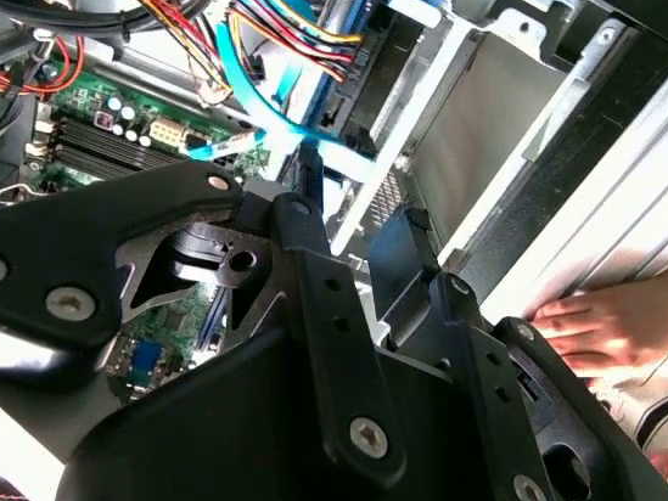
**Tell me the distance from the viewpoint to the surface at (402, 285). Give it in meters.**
0.130 m

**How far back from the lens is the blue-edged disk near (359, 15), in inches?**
6.4 in

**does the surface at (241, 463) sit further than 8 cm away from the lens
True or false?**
false

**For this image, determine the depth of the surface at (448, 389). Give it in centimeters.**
9.0 cm

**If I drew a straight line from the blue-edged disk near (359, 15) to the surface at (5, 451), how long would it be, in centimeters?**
15.7 cm

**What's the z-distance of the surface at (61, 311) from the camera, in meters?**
0.063 m

